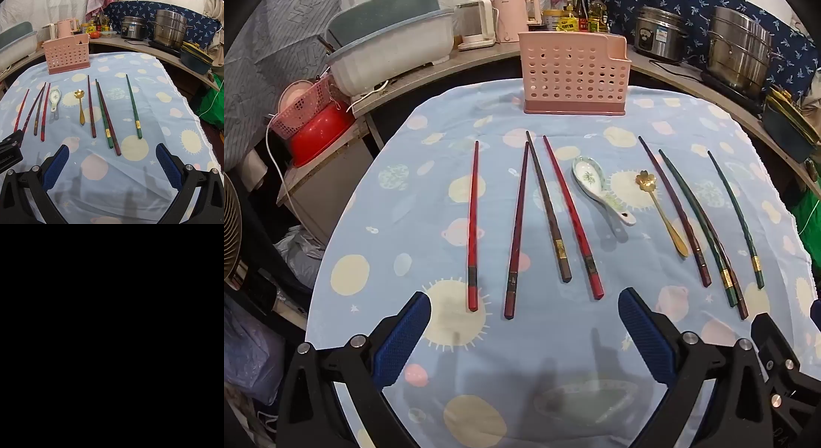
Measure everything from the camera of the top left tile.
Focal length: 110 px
Please tell me whether the rice cooker located at 132,27 or the spot at pixel 135,50 is farther from the camera.

The rice cooker located at 132,27.

Ranking the spot at pixel 158,125 and the spot at pixel 179,154 by distance from the camera, which comes out farther?

The spot at pixel 158,125.

What's the z-distance of the spot at pixel 131,155 from the camera?

17.7 centimeters.

I'm trying to tell which is farther from the camera, the spot at pixel 117,78 or the spot at pixel 175,78.

The spot at pixel 175,78.

From the camera's point of view, is the spot at pixel 202,121 more than 40 centimeters away? (yes/no)

Yes.

The spot at pixel 202,121 and the rice cooker located at 132,27: distance?

99.7 centimeters.

Could you tell me how far apart the spot at pixel 131,155 and the spot at pixel 117,78 really are?

25.5 centimeters.

